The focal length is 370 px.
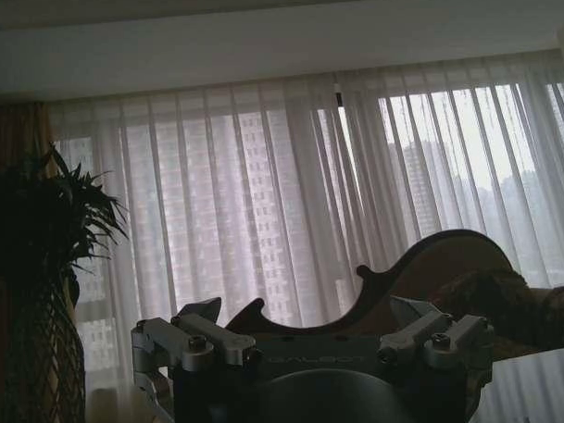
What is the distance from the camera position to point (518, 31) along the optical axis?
223.1 centimetres

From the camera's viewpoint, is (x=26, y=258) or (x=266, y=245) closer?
(x=26, y=258)

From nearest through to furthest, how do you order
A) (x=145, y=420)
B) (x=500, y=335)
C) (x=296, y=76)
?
(x=500, y=335), (x=145, y=420), (x=296, y=76)

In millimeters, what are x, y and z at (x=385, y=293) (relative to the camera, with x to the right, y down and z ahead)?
(520, 413, 1805)

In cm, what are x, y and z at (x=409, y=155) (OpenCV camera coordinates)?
(92.0, -40.2, 260.6)

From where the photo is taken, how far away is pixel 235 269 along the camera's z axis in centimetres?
234.5

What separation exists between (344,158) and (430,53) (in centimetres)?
87.6

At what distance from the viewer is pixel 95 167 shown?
7.839 ft

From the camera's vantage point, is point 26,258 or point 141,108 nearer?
point 26,258

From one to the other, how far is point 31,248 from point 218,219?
1077 mm

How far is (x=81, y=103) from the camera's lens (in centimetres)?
243.4

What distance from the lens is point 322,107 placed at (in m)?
2.61

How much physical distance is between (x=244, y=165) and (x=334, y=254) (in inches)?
33.48

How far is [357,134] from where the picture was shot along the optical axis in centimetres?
260.4

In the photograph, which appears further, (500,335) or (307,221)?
(307,221)

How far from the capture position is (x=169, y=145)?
245.4 centimetres

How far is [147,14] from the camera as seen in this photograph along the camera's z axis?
1637mm

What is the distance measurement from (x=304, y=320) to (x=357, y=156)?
1.18m

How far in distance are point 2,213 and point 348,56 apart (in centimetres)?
199.8

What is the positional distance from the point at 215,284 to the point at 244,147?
0.94 meters

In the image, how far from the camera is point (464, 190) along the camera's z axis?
101.70 inches

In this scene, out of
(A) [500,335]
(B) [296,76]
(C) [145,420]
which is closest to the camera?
(A) [500,335]

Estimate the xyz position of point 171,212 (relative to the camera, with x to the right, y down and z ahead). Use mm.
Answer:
(-717, 5, 2376)
